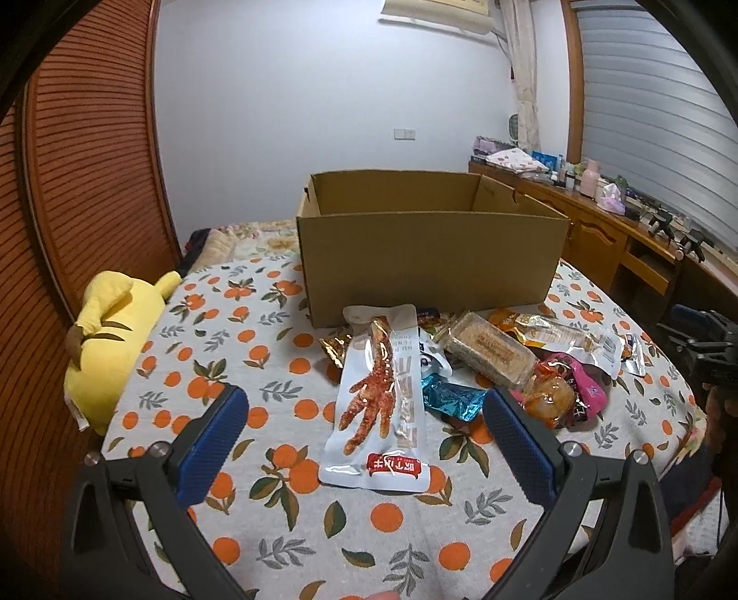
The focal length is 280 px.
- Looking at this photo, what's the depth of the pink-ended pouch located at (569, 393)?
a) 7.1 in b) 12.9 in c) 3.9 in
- a)
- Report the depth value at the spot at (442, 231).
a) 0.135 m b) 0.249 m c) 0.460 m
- b)
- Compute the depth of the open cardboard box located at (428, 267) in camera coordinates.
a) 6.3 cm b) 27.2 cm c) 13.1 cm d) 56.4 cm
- b)
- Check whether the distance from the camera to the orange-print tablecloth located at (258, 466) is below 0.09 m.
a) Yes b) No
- b)
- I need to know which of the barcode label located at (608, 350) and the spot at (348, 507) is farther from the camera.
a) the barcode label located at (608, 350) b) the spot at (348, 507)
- a)
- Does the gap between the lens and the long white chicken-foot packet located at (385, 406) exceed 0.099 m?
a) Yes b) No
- a)
